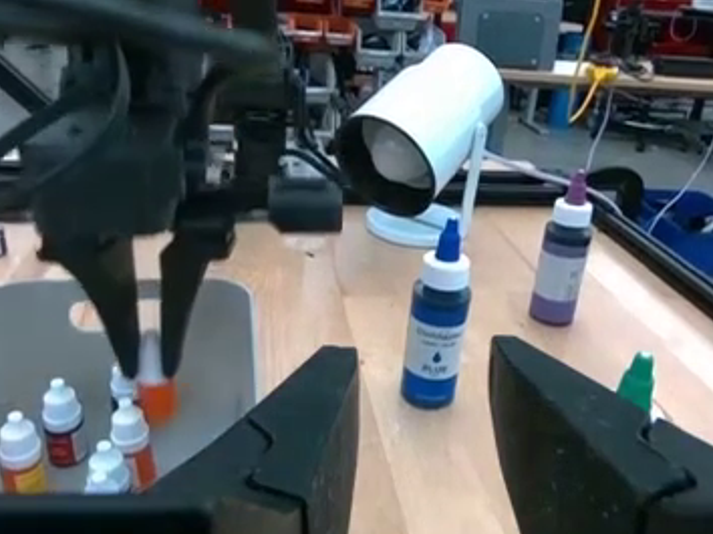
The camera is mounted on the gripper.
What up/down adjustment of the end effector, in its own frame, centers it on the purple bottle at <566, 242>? 10.0 cm down
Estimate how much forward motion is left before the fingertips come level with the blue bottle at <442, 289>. approximately 22.8 cm
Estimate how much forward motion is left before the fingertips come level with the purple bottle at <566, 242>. approximately 33.2 cm
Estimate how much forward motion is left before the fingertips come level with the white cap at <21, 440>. approximately 14.4 cm
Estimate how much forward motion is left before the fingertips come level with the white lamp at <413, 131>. approximately 42.1 cm
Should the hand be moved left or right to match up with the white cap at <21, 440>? left
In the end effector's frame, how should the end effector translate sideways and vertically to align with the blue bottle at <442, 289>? 3.2 cm right, 8.9 cm down
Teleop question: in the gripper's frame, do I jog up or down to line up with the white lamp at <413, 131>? down
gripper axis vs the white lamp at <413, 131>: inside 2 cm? no
